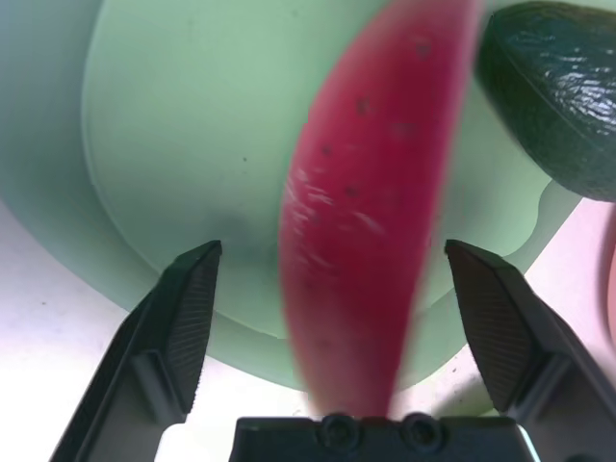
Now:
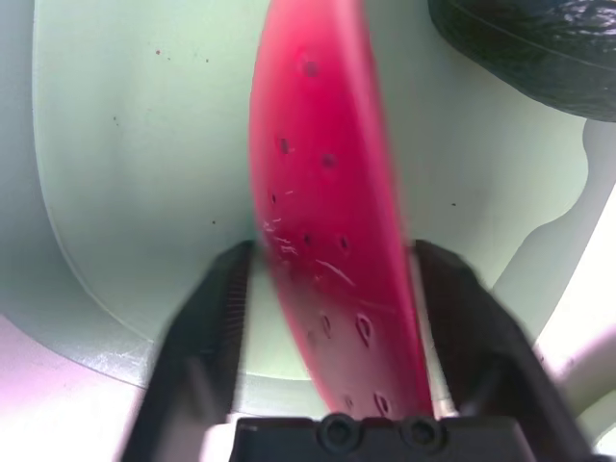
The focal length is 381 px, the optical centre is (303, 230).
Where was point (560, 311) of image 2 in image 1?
hidden
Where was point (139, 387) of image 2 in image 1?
[112, 304]
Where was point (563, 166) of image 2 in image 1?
[523, 212]
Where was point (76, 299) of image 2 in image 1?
[79, 194]
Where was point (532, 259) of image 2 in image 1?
hidden
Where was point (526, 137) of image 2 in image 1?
[507, 180]
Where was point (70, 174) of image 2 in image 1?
[127, 65]
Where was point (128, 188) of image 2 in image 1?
[181, 100]
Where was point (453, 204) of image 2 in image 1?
[443, 216]
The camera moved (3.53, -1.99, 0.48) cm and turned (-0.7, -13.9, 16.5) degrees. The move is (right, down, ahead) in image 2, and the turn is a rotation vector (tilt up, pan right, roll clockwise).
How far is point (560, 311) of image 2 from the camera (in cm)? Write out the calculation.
Same point in image 1: hidden, so can't triangulate
Depth by eye: about 14.0 cm
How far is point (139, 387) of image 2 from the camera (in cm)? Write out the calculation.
Same point in image 1: (112, 304)
Lens distortion: small
Without the rotation = (112, 304) rotated by (0.7, 13.9, -16.5) degrees = (241, 328)
Shift in x = 241 - 139 = 102 px
Pixels from centre = 241 - 303 = -62 px
Depth = (focal length * move right - pixels from centre * move ahead) / shift = (381 * 3.53 - (-62) * 0.48) / 102 = (1344.93 - (-29.76)) / 102 = 1374.69 / 102 = 13.5 cm
